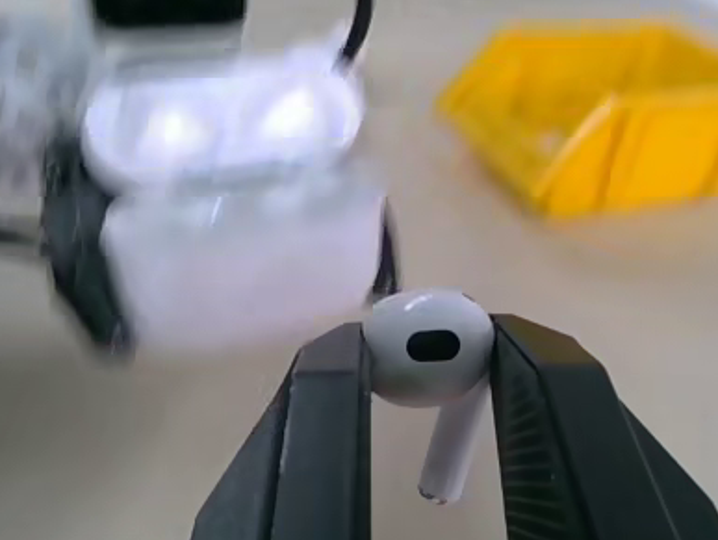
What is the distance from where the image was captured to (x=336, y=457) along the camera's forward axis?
0.066m

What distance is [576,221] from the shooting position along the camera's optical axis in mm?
416

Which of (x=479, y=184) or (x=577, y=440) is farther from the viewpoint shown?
(x=479, y=184)

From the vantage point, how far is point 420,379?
0.316 feet

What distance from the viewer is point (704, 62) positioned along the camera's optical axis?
0.486 meters

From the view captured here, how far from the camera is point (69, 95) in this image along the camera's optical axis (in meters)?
0.279

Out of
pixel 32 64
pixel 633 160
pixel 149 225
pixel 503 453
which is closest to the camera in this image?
pixel 503 453

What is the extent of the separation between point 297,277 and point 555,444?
0.263 ft

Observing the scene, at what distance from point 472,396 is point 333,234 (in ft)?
0.163

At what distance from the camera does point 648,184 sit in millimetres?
435

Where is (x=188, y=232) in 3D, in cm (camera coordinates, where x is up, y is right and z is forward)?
(0.7, -3.0, 13.2)

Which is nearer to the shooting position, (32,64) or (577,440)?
(577,440)

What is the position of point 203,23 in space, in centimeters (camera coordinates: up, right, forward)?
(6.7, -4.2, 20.0)

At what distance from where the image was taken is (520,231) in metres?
0.403

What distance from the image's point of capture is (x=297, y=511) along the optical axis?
6.1 cm

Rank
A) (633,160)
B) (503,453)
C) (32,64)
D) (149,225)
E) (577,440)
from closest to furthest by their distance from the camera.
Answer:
(577,440) < (503,453) < (149,225) < (32,64) < (633,160)

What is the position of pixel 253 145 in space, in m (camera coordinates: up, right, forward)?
(0.024, -0.020, 0.140)

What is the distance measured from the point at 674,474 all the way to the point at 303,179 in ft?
0.310

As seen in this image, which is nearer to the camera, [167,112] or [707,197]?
[167,112]

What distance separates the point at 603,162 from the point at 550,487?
372 millimetres

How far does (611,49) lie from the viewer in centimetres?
50.9

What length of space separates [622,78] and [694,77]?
0.052 metres

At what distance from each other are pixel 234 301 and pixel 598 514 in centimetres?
9.0
